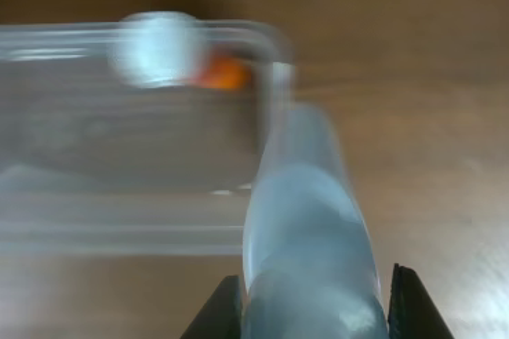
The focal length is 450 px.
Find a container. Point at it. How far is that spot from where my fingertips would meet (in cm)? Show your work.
Where the fingertips would meet: pixel (290, 300), depth ≈ 9.5 cm
Container: pixel (24, 156), depth ≈ 37.3 cm
Forward = object depth − fingertip depth = 37.3 − 9.5 = 27.8 cm
Right of the fingertips ≈ -22.4 cm
Down from the fingertips ≈ -1.8 cm
Total distance = √(forward² + right² + down²) = √(27.8² + (-22.4)² + (-1.8)²) = 35.7 cm
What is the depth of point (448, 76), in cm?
33.8
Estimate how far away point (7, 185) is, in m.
0.377
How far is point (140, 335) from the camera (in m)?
0.382
